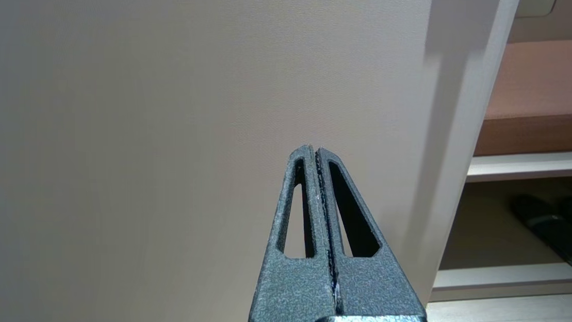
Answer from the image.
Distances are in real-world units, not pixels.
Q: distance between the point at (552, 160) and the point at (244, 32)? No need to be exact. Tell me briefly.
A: Just about 25 inches.
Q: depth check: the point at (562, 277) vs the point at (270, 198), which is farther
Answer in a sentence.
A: That would be the point at (562, 277).
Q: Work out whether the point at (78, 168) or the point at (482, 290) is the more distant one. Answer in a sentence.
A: The point at (482, 290) lies farther out.
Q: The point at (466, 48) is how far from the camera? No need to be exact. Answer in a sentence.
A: It's about 16 inches away.
